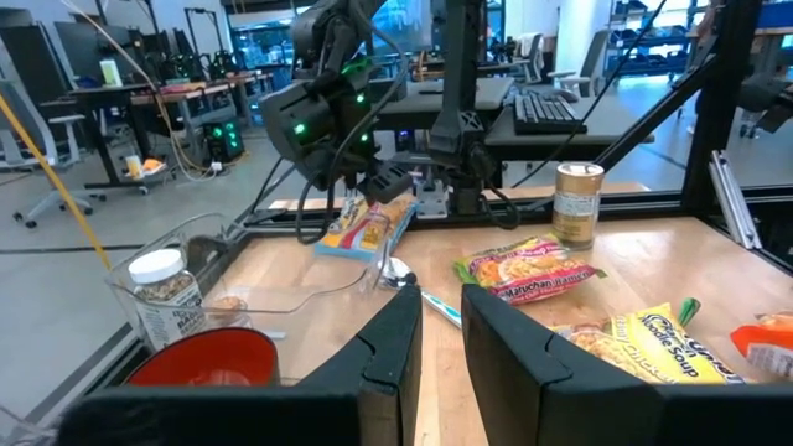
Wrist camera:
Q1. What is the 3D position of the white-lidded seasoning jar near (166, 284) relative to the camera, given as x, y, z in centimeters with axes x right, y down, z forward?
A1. (-21.8, 5.3, 37.2)

